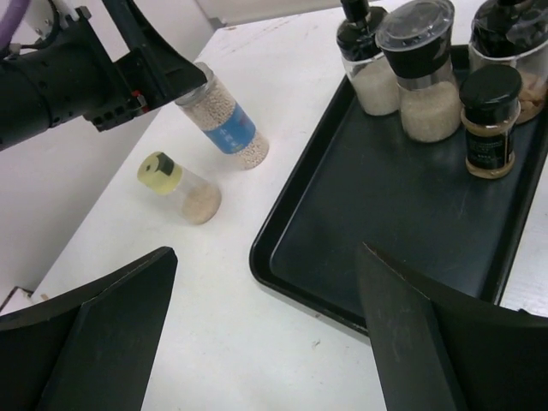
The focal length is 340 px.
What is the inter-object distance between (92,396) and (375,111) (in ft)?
1.347

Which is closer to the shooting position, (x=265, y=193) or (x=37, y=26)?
(x=37, y=26)

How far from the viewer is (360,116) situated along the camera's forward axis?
437 millimetres

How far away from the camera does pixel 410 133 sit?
0.370m

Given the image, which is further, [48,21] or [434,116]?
[434,116]

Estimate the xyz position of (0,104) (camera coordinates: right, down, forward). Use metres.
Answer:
(-0.188, -0.071, 0.227)

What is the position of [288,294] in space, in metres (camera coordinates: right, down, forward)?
(0.013, 0.087, 0.342)

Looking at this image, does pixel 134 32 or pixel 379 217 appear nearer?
pixel 134 32

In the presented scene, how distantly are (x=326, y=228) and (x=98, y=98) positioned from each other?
0.851 ft

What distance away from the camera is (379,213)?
35.8 cm

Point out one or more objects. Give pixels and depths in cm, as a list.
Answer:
- blue-labelled jar (229, 127): 42.9 cm
- yellow-capped jar (178, 185): 43.1 cm

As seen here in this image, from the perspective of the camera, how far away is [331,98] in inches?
18.93

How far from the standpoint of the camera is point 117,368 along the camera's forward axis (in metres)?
0.095

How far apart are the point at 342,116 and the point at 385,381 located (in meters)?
0.386

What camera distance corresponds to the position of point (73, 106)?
27.4 centimetres

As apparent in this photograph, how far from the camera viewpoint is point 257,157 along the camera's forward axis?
0.479 meters

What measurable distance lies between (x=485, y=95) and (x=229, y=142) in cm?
29.2

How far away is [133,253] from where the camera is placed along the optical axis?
52.9cm
